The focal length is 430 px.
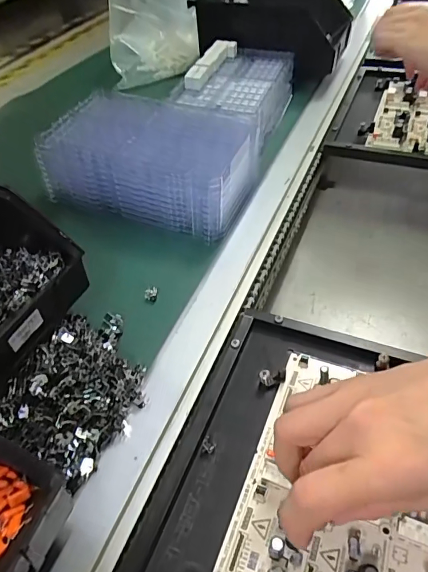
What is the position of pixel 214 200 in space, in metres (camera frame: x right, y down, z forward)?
(0.001, -0.081, 0.408)

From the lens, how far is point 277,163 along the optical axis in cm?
50.1

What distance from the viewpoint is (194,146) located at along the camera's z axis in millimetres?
428

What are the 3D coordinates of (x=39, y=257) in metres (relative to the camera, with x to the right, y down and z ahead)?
(-0.139, -0.023, 0.341)

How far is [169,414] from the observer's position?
0.314m

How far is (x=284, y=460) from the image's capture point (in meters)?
0.246

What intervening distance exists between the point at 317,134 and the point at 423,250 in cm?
20.5

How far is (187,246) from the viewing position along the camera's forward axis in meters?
0.435

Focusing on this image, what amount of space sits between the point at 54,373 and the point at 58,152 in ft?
0.771

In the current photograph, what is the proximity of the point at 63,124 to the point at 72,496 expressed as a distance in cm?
36.0

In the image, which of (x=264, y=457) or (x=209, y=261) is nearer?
(x=264, y=457)

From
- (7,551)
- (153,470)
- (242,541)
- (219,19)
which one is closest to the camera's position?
(7,551)

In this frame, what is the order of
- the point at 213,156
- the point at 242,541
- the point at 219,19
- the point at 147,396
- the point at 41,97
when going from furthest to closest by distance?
the point at 41,97 → the point at 219,19 → the point at 213,156 → the point at 147,396 → the point at 242,541

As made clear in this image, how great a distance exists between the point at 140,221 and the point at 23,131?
1.243 feet

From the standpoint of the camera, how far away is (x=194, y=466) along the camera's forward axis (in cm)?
29.2

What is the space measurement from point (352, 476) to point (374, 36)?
46.6cm

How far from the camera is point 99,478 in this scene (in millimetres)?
286

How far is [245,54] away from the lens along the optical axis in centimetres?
61.7

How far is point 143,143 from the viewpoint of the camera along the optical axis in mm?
433

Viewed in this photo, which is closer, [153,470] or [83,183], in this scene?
[153,470]

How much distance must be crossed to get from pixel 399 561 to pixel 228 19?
655 mm

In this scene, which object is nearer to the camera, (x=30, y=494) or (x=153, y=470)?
(x=30, y=494)

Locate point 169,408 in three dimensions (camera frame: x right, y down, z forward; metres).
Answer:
(-0.033, 0.090, 0.317)
